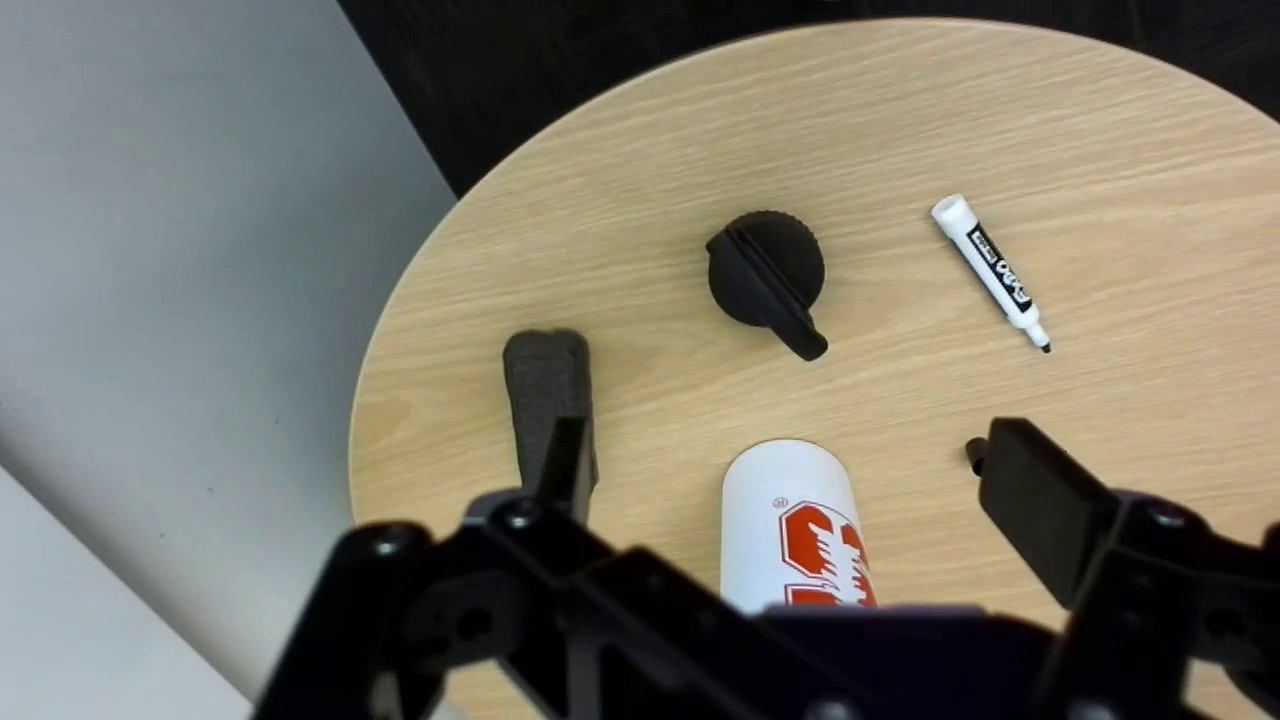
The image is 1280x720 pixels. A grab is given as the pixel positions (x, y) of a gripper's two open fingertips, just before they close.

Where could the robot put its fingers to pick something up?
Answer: [[692, 290], [841, 283]]

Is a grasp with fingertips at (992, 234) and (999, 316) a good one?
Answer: No

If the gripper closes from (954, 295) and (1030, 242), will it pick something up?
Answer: Yes

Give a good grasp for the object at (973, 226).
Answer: [[966, 294], [1026, 257]]

